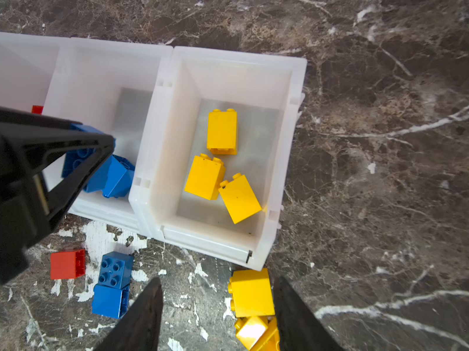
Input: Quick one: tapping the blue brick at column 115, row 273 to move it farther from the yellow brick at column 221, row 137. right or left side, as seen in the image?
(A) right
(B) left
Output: (A)
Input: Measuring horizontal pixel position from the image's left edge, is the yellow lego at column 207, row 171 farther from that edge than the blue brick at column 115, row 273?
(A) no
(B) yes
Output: (B)
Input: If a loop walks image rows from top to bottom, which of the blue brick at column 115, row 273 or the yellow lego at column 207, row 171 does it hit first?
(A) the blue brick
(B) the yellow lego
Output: (B)
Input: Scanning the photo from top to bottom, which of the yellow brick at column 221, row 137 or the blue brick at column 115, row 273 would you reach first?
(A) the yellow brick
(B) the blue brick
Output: (A)
